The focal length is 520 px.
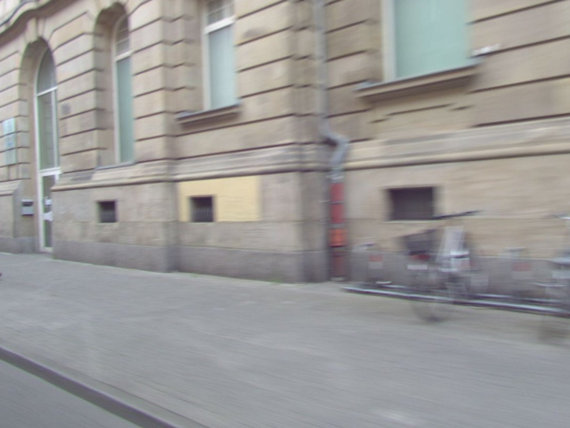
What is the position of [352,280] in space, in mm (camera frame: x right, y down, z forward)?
(1059, 1022, 8145)

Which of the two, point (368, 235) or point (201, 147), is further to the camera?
point (201, 147)

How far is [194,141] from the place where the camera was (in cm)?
1030

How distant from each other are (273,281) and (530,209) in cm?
406

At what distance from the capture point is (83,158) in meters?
13.0

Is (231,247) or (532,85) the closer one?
(532,85)

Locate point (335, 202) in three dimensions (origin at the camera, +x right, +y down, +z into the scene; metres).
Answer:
(0.81, -0.18, 8.13)

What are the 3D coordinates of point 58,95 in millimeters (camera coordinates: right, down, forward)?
(-6517, -3318, 15253)

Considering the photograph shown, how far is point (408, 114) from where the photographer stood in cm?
776

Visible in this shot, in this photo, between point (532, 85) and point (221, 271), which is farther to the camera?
point (221, 271)

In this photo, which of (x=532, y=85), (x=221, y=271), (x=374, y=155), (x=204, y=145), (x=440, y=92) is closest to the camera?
(x=532, y=85)

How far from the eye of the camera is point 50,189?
1642 centimetres

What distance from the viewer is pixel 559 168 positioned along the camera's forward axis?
5.97 meters

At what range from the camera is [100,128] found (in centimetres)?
1261

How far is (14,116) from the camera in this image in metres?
16.0

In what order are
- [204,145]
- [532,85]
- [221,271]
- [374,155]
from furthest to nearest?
[204,145] → [221,271] → [374,155] → [532,85]

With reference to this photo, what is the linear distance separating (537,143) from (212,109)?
6290mm

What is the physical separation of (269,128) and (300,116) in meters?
0.62

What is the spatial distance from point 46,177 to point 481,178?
1387cm

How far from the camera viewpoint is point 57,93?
15.2 metres

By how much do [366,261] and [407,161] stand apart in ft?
5.34

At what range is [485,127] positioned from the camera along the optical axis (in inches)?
272

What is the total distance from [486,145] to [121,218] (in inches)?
305
